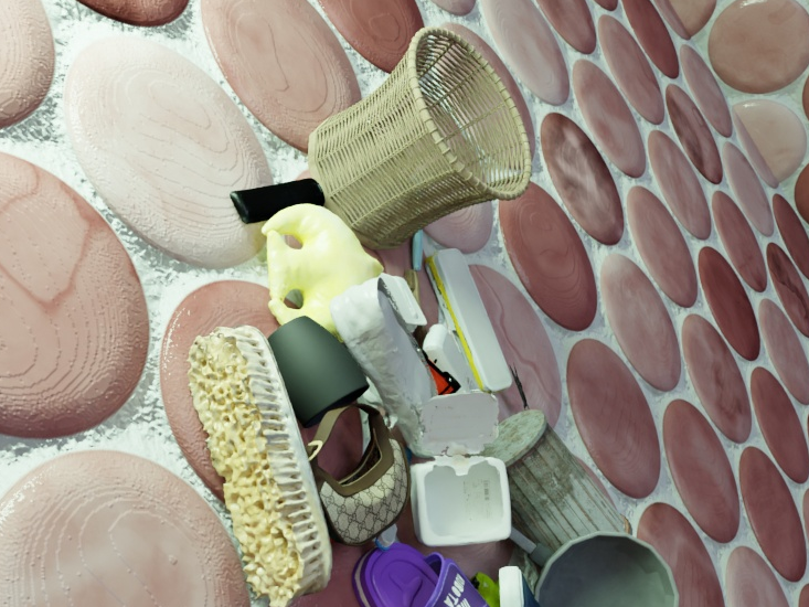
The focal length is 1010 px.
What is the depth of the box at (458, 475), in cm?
113.5
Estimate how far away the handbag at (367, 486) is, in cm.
104.1
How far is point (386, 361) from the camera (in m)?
1.10
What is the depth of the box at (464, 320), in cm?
137.7
